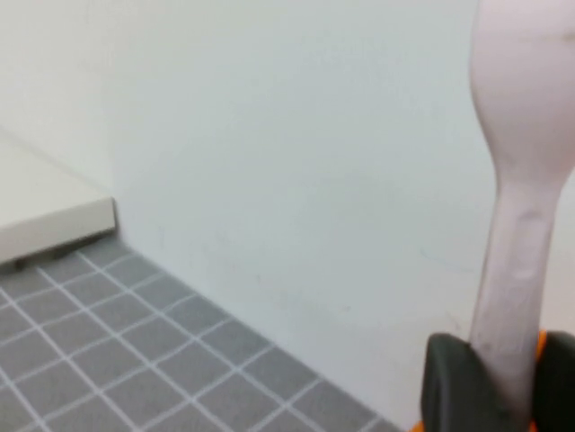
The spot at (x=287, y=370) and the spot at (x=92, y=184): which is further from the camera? the spot at (x=92, y=184)
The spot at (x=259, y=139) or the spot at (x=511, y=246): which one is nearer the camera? the spot at (x=511, y=246)
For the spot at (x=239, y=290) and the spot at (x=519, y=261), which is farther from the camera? the spot at (x=239, y=290)
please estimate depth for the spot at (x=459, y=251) 29.0 cm
